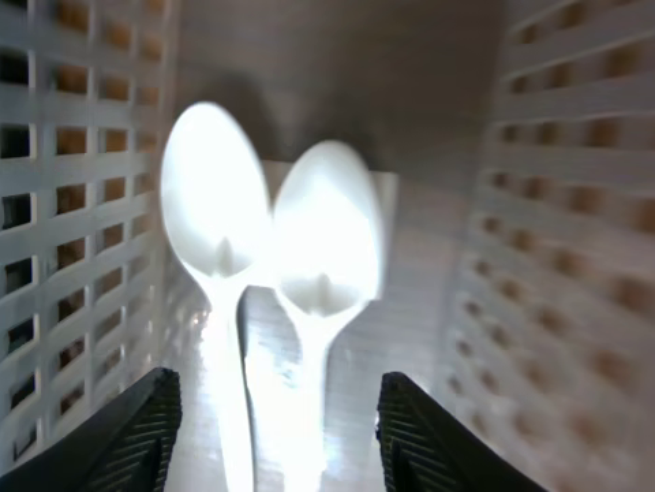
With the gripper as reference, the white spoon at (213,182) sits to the left.
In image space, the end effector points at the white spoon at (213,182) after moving up.
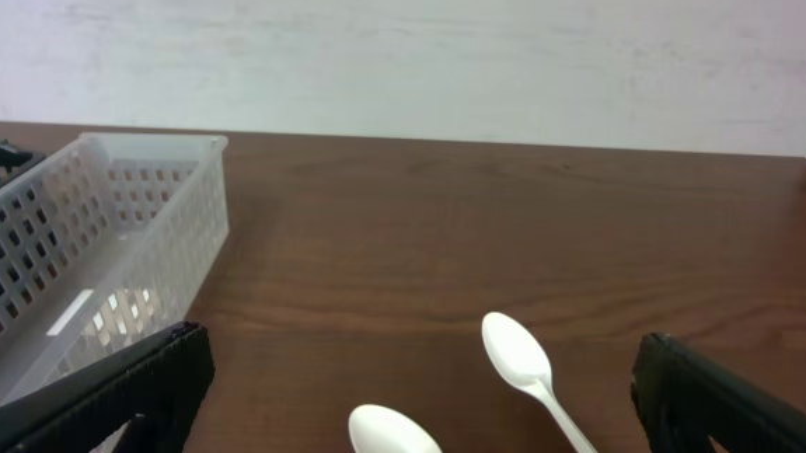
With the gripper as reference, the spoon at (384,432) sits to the left.
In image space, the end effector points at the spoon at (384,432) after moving down.
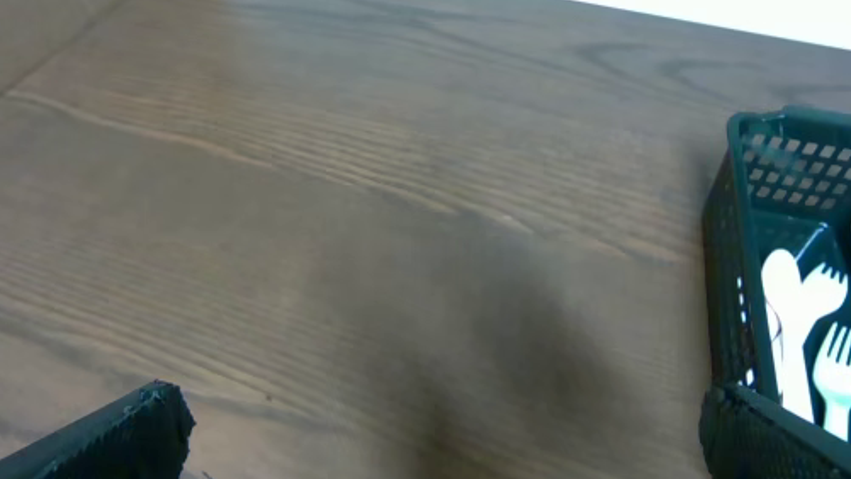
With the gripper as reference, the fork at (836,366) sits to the right.
